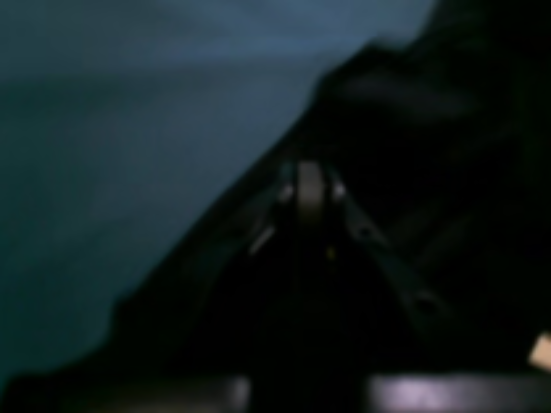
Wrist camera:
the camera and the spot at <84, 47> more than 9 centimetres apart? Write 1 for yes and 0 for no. 1
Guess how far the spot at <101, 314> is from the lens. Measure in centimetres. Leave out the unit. 17
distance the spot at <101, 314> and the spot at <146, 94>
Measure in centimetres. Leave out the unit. 12
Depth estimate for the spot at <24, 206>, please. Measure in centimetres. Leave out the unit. 18
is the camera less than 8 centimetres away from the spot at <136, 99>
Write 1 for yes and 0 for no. 0
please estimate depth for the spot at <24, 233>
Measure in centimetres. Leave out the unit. 18
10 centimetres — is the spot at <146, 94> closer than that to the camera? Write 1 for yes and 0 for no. 0
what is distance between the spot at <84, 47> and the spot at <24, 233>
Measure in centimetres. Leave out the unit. 11
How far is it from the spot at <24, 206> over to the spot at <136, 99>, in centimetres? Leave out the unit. 8
